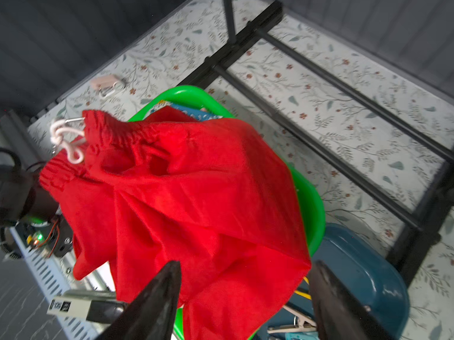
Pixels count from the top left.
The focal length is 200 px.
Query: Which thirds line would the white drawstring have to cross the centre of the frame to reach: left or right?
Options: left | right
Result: right
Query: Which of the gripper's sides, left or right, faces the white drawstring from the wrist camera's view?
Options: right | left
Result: left
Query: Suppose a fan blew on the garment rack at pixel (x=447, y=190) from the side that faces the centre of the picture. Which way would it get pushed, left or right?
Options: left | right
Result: right
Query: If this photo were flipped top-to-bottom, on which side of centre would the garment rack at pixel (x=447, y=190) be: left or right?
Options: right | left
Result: right
